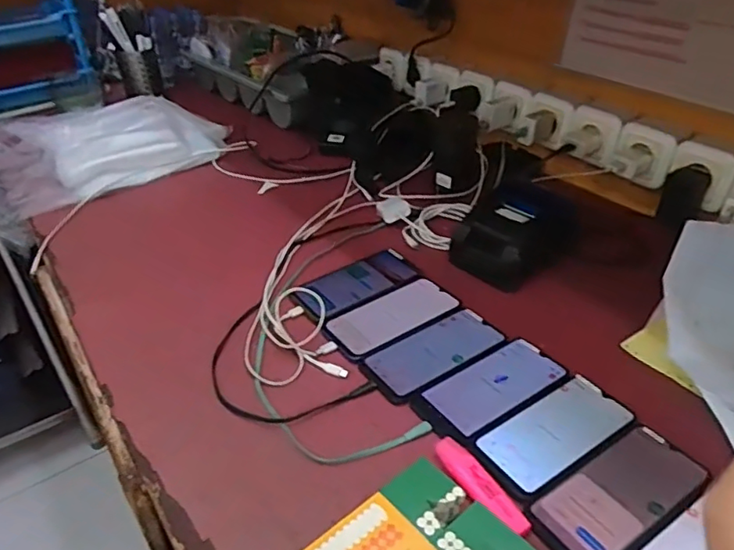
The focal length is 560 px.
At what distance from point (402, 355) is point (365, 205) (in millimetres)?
354

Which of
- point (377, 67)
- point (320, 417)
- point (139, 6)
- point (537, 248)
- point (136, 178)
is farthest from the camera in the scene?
point (139, 6)

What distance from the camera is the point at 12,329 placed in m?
1.496

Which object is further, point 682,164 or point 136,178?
point 136,178

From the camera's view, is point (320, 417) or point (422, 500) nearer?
point (422, 500)

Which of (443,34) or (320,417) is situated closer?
(320,417)

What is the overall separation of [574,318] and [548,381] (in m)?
0.113

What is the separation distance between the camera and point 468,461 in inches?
20.16

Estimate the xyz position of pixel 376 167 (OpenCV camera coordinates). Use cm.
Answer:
(1.6, -19.1, 101.0)

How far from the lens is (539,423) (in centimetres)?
55.1

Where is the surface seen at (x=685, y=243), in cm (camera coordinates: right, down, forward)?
(35.0, -3.4, 63.2)

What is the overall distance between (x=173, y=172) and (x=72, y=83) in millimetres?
614

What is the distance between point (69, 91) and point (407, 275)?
1.130 meters

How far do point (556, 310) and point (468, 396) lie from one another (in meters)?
0.185

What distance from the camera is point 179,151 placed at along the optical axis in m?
1.046

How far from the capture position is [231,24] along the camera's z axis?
1.291m

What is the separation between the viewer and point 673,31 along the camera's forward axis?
78.8cm

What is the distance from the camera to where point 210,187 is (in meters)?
0.987

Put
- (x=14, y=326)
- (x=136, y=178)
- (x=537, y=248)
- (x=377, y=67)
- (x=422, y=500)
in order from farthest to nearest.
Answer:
(x=14, y=326) → (x=377, y=67) → (x=136, y=178) → (x=537, y=248) → (x=422, y=500)

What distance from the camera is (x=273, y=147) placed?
3.751 ft

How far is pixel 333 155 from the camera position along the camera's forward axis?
3.477 ft

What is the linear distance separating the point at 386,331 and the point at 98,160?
0.688m

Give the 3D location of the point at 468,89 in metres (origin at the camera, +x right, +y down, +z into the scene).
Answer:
(0.184, -0.336, 1.036)
